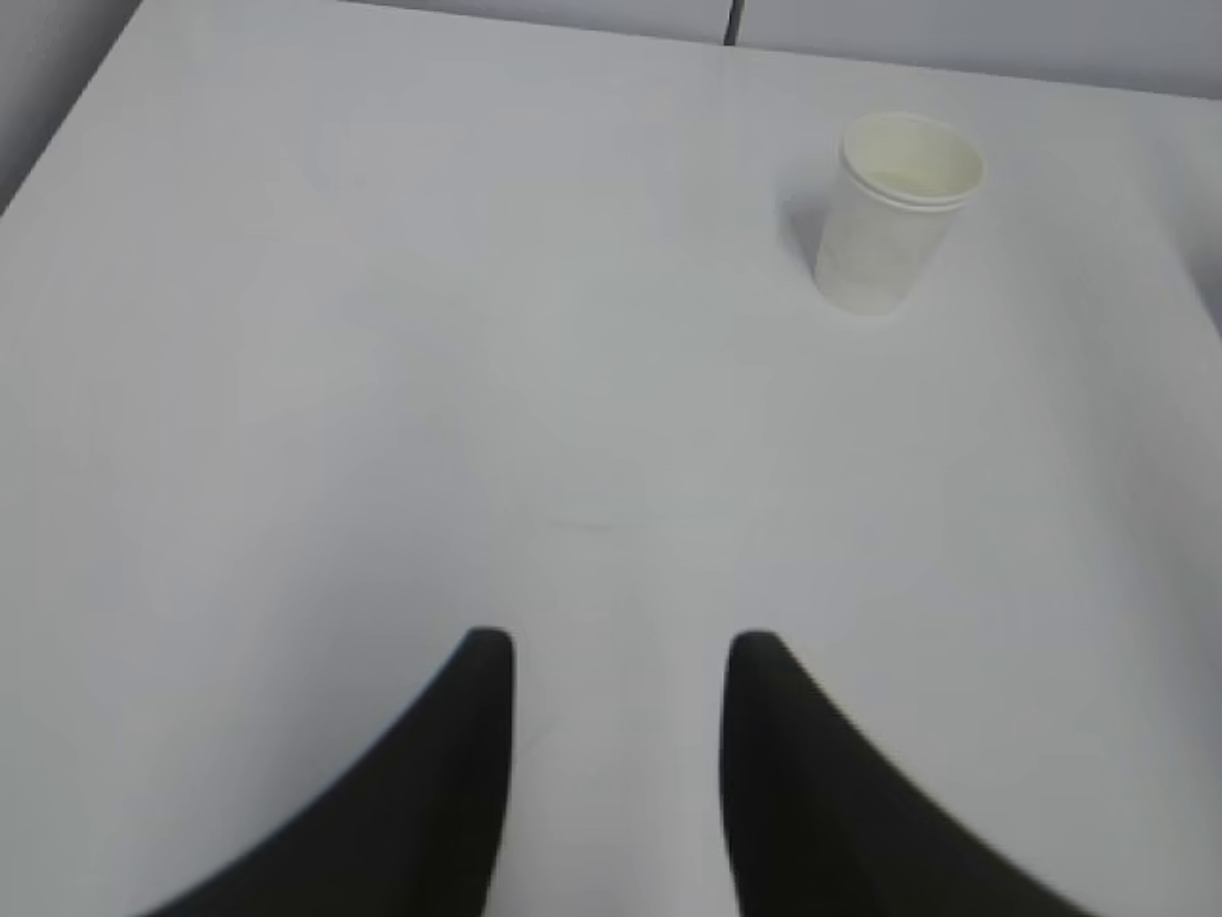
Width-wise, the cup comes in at six centimetres.
